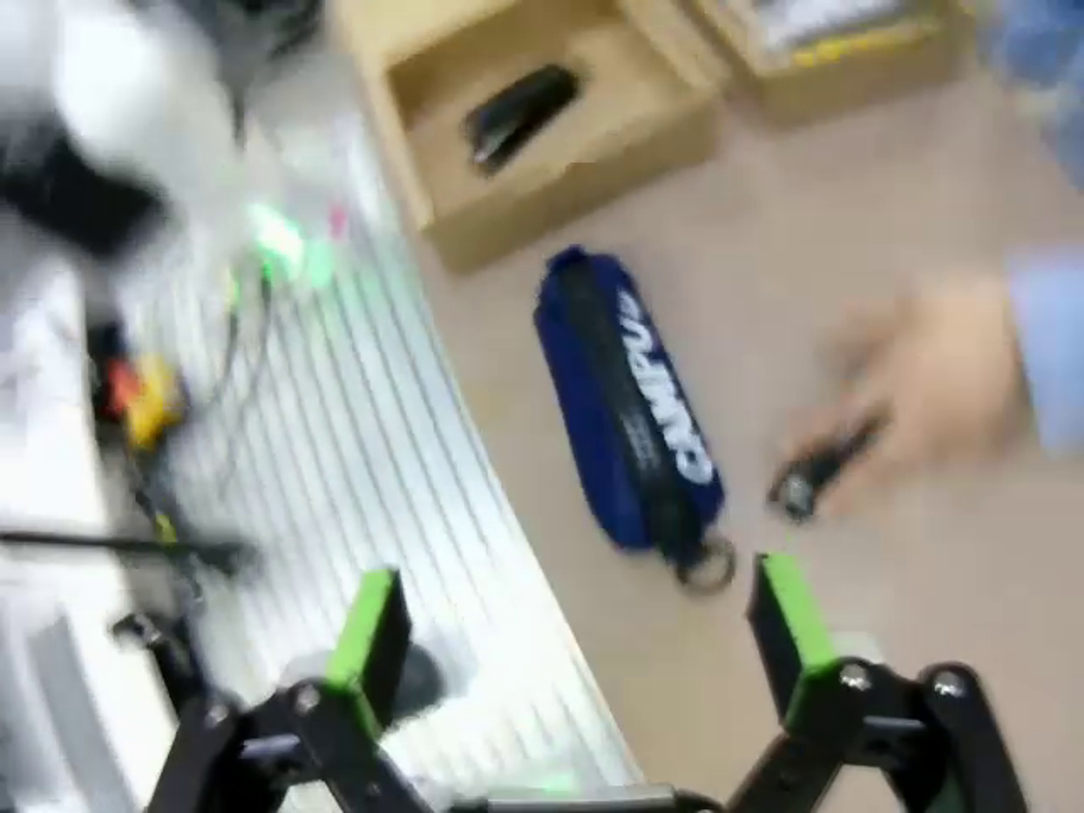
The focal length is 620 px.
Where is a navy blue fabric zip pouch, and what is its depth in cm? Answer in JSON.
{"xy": [649, 473], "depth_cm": 36.8}
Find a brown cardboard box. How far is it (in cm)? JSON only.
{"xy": [840, 75], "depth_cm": 40.0}
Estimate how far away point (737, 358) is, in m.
0.44
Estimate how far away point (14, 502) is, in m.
0.69
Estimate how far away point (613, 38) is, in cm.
51.3
